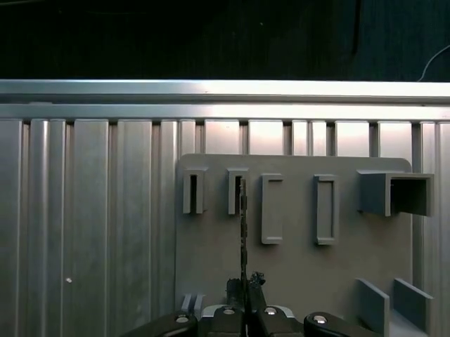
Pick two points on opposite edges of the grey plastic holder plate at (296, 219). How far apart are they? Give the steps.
True size ≈ 20.5 cm
Edge pixels: (176, 234), (410, 239)
Apparent size = √((410 - 176)² + (239 - 234)²) = 234 px
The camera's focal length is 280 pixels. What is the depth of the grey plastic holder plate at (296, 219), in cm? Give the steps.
Depth = focal length × true size / apparent size = 280 × 20.5 / 234 = 24.5 cm
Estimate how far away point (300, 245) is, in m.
0.241
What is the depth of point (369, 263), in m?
0.241
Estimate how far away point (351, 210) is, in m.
0.242
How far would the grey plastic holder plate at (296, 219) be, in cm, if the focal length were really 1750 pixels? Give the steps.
Depth = focal length × true size / apparent size = 1750 × 20.5 / 234 = 153.3 cm
